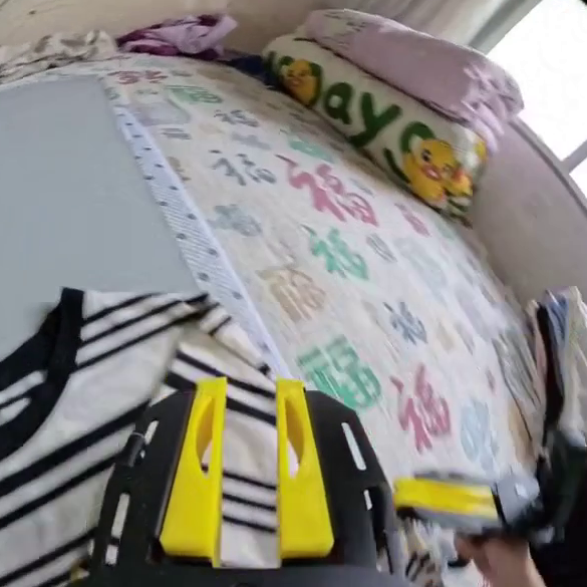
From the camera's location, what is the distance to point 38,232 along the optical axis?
23.1cm

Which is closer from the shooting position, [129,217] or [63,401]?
[63,401]

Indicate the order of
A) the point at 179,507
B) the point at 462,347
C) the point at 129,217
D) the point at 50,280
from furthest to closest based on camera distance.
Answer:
the point at 462,347 > the point at 129,217 > the point at 50,280 > the point at 179,507

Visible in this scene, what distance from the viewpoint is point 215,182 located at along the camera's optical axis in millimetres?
430

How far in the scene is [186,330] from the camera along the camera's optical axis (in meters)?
0.230

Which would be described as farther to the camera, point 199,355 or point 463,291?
point 463,291

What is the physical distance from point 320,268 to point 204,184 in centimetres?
21.7

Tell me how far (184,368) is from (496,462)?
57.0 cm

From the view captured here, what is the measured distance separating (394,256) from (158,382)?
0.501m

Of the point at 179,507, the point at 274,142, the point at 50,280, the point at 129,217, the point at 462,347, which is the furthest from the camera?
the point at 274,142

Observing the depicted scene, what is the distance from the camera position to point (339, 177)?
68.5 cm

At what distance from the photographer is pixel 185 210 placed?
35.1cm

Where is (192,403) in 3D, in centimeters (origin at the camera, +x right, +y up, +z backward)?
(-3.7, -3.9, -9.2)

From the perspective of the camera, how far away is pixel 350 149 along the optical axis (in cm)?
93.9

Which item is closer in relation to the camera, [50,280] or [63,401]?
[63,401]

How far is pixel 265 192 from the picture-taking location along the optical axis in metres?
0.471

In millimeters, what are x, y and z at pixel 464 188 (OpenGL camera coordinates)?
(629, 422, -948)

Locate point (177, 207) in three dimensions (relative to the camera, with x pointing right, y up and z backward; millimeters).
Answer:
(-145, 119, -347)

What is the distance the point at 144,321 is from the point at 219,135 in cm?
49.3

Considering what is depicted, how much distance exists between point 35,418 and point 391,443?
1.178 feet

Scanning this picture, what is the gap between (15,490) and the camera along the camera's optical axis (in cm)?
9.3

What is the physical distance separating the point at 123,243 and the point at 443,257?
0.762 meters

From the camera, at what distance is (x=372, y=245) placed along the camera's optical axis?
53.7 centimetres
